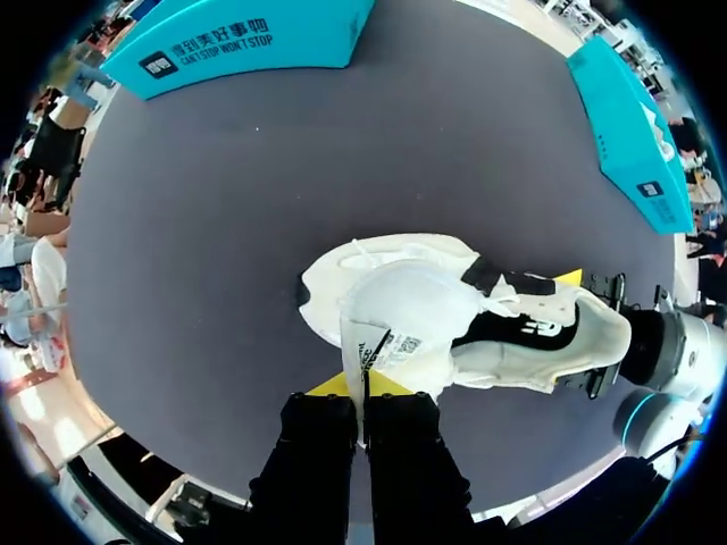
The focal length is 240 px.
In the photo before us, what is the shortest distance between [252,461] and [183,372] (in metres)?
0.149

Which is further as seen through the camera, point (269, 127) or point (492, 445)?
point (492, 445)

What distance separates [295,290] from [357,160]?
5.28 inches

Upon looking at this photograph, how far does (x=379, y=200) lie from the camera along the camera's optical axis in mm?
210

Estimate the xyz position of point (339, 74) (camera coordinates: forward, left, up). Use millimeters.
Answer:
(199, 25, 232)

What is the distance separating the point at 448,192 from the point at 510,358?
0.168 metres

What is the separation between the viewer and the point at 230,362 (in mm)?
219

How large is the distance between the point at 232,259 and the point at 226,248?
0.53 inches

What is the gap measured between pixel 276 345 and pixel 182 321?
0.402 feet

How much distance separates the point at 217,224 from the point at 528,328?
1.063ft

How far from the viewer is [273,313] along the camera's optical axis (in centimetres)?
21.6

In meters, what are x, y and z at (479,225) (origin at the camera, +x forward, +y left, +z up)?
(0.212, -0.117, 0.052)

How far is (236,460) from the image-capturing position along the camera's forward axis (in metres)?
0.228

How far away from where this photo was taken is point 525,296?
0.524 ft

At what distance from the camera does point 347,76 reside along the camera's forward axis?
199 millimetres

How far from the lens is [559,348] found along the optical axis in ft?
0.574

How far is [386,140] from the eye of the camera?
0.206 m

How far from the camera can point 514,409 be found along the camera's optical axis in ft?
0.745

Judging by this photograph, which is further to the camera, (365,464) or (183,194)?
(365,464)

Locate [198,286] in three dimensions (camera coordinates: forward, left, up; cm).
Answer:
(21.3, 17.3, -0.9)
